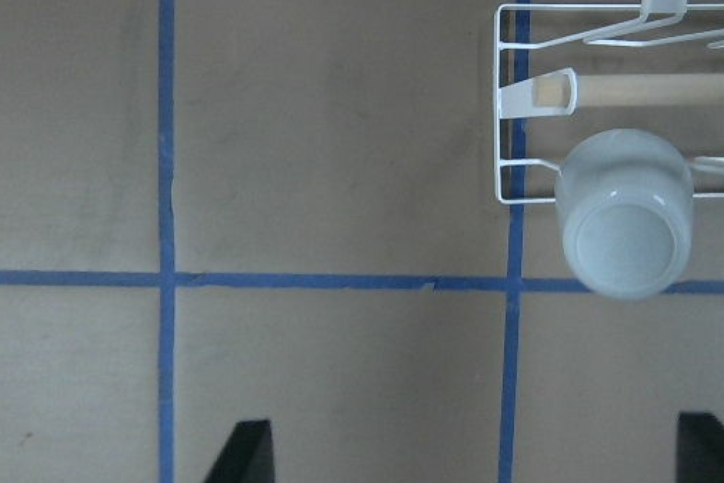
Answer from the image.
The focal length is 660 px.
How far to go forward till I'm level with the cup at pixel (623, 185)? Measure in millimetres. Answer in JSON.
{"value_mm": 153}

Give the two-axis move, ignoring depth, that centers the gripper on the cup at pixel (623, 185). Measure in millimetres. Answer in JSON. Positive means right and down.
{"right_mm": 81, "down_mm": -44}

